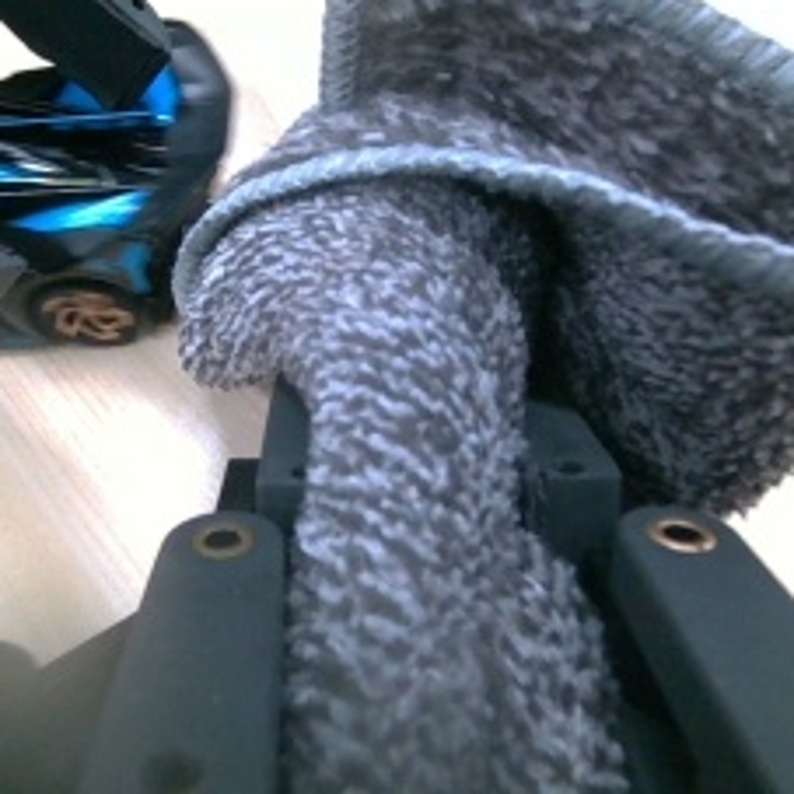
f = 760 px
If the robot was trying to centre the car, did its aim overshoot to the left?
no

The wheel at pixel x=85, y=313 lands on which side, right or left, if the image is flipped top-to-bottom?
left

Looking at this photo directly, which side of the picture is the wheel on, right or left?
left

